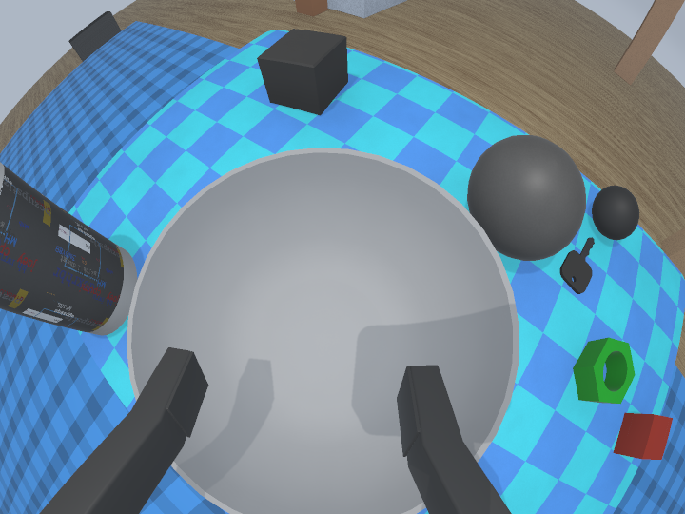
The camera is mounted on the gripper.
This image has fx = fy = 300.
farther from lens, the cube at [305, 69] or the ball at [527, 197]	The cube.
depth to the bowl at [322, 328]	15 cm.
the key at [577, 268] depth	16 cm.
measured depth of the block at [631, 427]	11 cm.
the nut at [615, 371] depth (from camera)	13 cm.
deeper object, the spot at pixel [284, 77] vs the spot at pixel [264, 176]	The spot at pixel [284, 77].
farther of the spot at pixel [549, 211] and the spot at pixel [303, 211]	The spot at pixel [303, 211].
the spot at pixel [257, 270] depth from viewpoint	16 cm.
